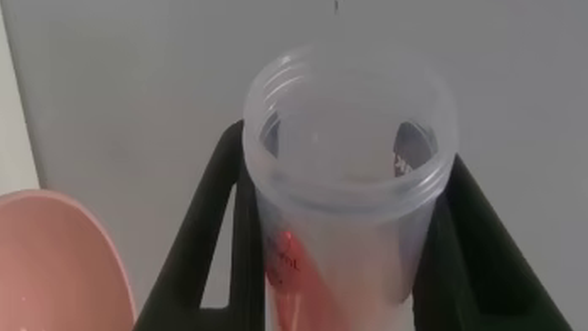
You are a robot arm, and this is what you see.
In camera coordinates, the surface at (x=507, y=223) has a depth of 30.5 cm.
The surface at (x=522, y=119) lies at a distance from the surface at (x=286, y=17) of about 13.8 cm.
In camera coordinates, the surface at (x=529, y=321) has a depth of 7.4 cm.
